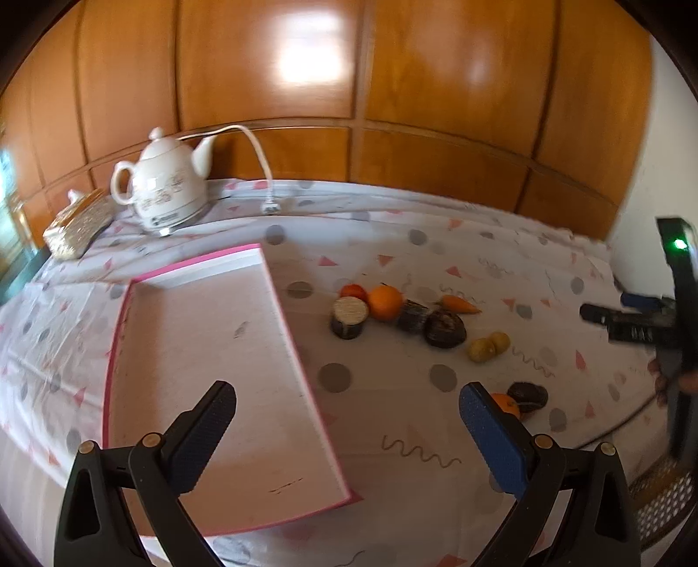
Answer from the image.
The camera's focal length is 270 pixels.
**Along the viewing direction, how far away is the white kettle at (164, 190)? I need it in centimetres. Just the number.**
34.8

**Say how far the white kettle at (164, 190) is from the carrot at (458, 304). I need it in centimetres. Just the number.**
48.7

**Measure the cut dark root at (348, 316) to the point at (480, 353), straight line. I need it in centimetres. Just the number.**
14.2

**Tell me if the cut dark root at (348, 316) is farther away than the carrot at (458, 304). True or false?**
False.

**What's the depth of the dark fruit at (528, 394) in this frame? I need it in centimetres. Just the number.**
19.2

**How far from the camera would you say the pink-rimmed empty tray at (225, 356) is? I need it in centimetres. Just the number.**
23.4

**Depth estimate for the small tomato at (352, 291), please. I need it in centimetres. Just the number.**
28.3

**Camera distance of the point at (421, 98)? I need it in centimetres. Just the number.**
36.9

